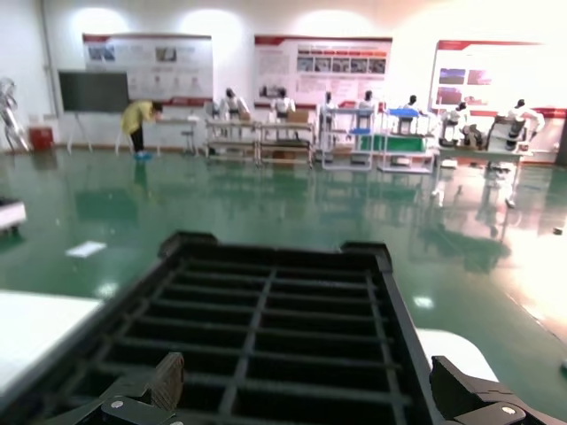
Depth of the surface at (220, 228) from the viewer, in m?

That's 3.167m.

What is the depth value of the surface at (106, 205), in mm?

Its depth is about 3669mm.

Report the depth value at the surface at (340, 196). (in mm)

Roughly 4354mm.

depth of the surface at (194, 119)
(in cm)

Approximately 637.6cm.

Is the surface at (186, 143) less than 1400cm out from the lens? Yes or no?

Yes.

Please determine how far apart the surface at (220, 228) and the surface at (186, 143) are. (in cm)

roughly 394.6cm

